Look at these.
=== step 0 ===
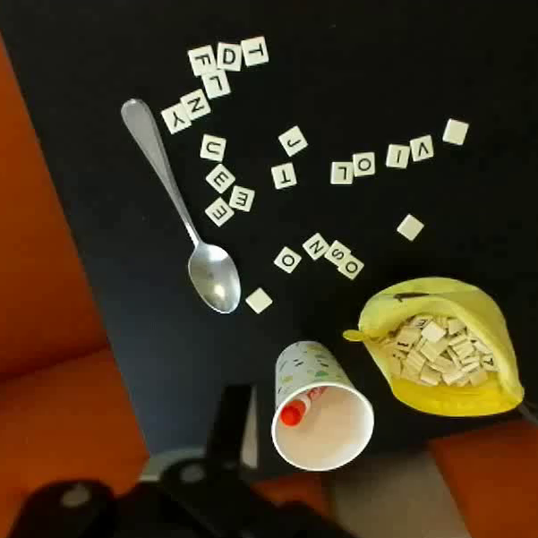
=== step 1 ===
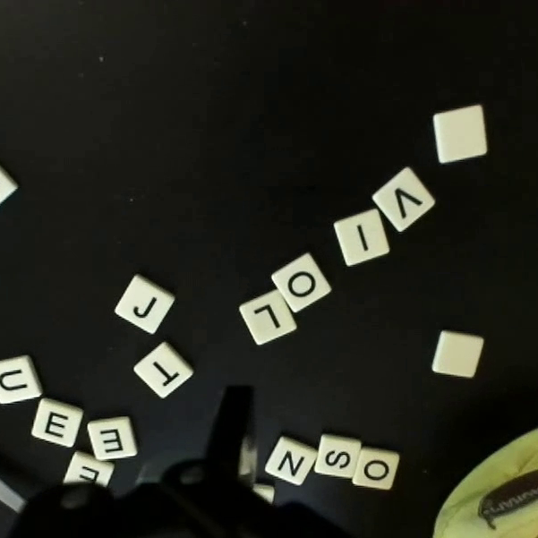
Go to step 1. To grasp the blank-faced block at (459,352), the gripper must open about 20 mm.
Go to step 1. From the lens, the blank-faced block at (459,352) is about 289 mm away.
